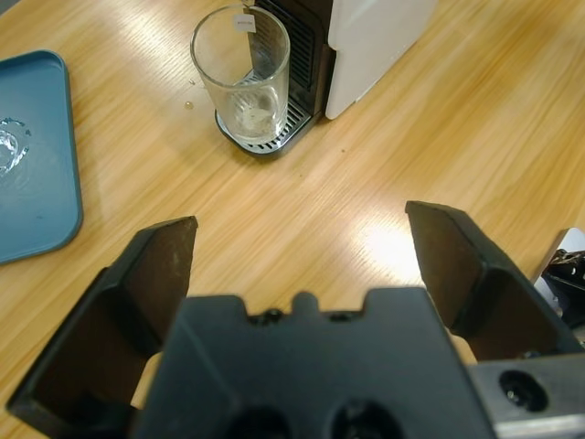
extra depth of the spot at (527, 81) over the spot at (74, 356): 27.1 centimeters
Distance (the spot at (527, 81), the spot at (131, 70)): 48.2 centimeters
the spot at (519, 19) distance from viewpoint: 35.3 centimeters
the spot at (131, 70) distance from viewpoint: 30.9 centimeters
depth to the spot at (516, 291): 6.9 centimeters
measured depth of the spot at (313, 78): 23.7 centimeters
